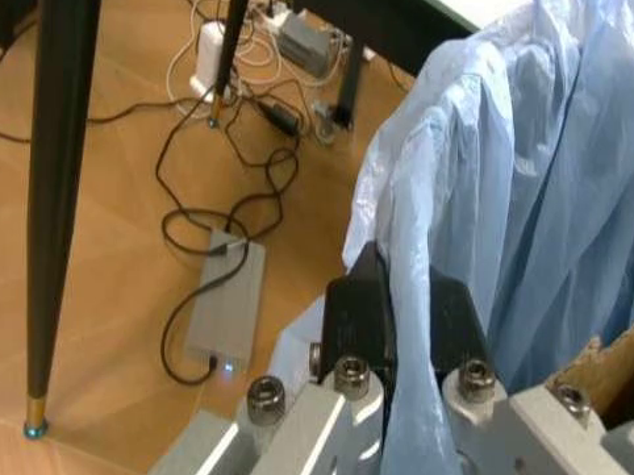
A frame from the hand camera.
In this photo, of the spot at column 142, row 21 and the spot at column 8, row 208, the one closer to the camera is the spot at column 8, row 208.
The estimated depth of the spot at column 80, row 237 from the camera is 952 mm.
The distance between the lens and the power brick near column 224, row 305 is 934 mm.
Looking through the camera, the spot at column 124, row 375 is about 832 mm away.
